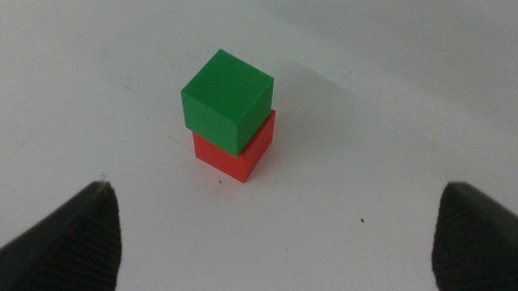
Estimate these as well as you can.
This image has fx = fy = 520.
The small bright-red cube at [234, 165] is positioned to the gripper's left.
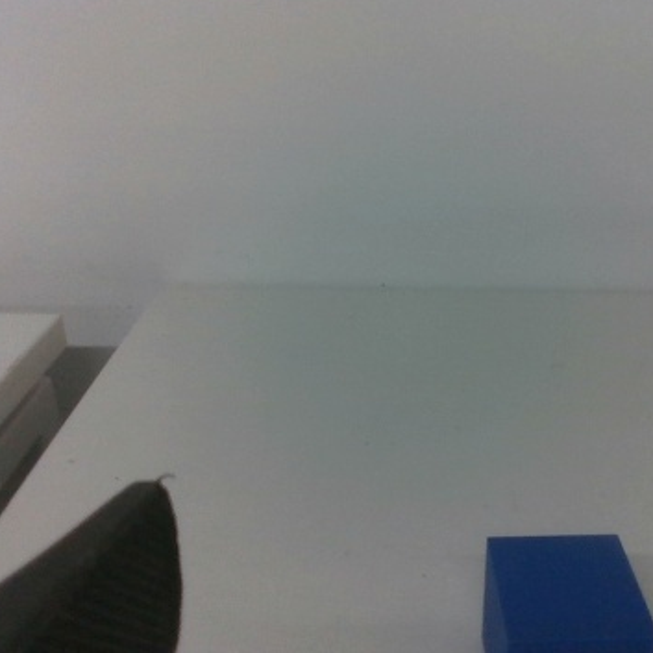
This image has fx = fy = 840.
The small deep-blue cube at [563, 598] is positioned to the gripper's right.
